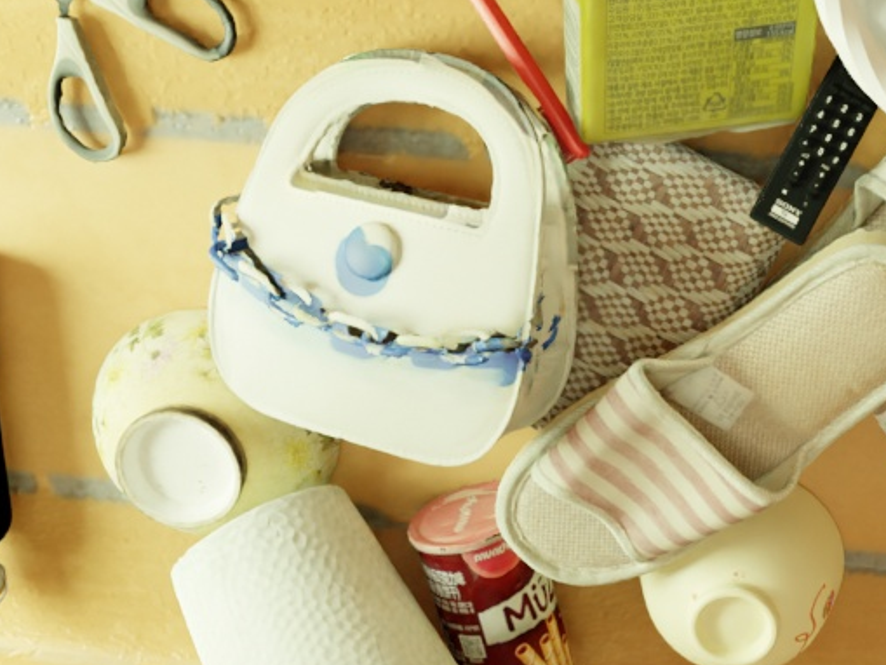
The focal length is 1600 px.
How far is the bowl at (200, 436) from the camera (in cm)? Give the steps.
Edge pixels: (135, 326), (301, 489)
Physical size ≈ 13.0 cm
Apparent size = √((301 − 135)² + (489 − 326)²) = 233 px
Depth = focal length × physical size ÷ apparent size = 1600 × 13.0 ÷ 233 = 89.3 cm
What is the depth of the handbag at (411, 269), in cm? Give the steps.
Edge pixels: (409, 49), (409, 461)
Physical size ≈ 20.7 cm
Apparent size = 461 − 49 = 412 px
Depth = focal length × physical size ÷ apparent size = 1600 × 20.7 ÷ 412 = 80.4 cm
